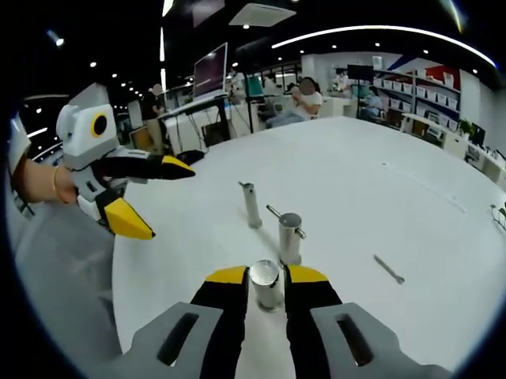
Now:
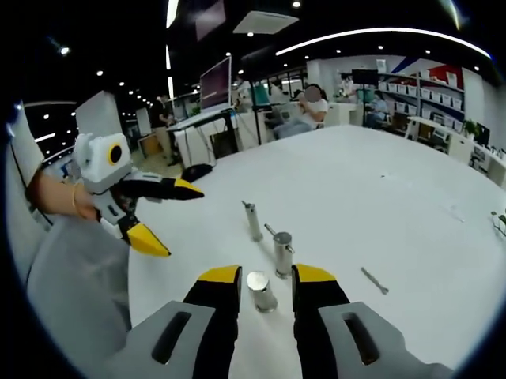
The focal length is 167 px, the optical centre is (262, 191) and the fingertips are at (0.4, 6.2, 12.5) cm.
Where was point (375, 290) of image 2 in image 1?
[390, 279]
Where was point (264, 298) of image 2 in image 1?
[271, 295]
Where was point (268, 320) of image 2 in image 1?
[273, 321]
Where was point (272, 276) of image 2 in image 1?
[275, 268]
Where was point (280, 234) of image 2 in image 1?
[286, 215]
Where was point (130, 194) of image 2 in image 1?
[114, 174]
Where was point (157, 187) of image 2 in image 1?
[143, 165]
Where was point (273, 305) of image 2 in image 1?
[279, 303]
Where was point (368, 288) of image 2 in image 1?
[382, 278]
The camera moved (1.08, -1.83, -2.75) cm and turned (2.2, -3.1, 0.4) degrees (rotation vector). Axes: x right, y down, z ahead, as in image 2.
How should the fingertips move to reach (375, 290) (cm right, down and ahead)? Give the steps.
Match in image 1: (390, 279)
Lens distortion: too large to triangulate
Estimated depth ≈ 14.0 cm
Right of the camera ≈ 13.8 cm
Down from the camera ≈ 11.9 cm
Offset = (right, down, depth) − fingertips = (13.8, 11.9, 14.0) − (0.4, 6.2, 12.5) = (13.4, 5.7, 1.5) cm
Between the fingers? no
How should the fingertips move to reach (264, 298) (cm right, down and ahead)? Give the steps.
Match in image 1: (271, 295)
Lens distortion: too large to triangulate
Estimated depth ≈ 13.3 cm
Right of the camera ≈ 0.2 cm
Down from the camera ≈ 10.0 cm
Offset = (right, down, depth) − fingertips = (0.2, 10.0, 13.3) − (0.4, 6.2, 12.5) = (-0.2, 3.8, 0.8) cm
Between the fingers? no
